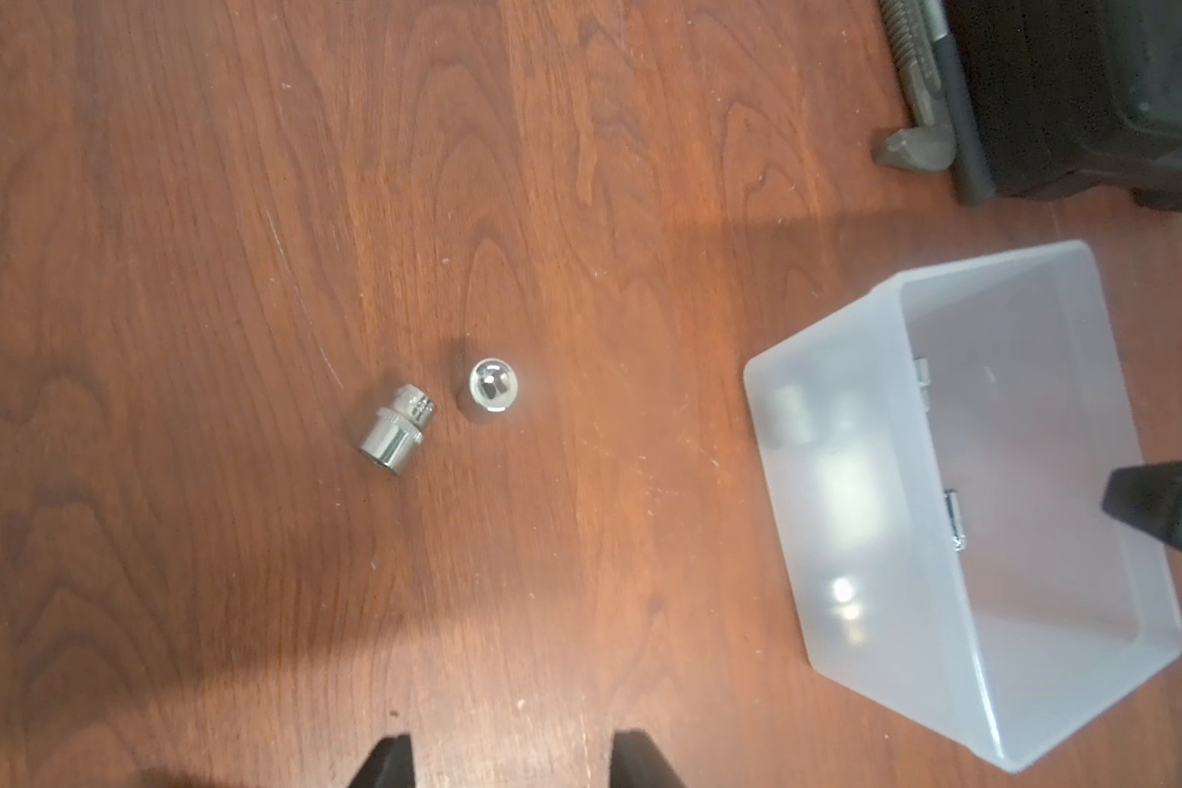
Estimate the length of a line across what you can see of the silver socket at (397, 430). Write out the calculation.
Actual span: about 2.6 cm
Opposite edges: (379, 465), (419, 389)
Span in the image = sqrt((419 - 379)^2 + (465 - 389)^2) = 86 px
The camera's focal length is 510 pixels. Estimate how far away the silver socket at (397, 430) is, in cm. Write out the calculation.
Depth = focal length * actual span / span in the image = 510 * 2.6 / 86 = 15.4 cm
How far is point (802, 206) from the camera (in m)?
0.241
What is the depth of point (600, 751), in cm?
18.7
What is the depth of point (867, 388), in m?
0.163
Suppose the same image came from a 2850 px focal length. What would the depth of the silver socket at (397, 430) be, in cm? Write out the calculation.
Depth = focal length * actual span / span in the image = 2850 * 2.6 / 86 = 86.2 cm
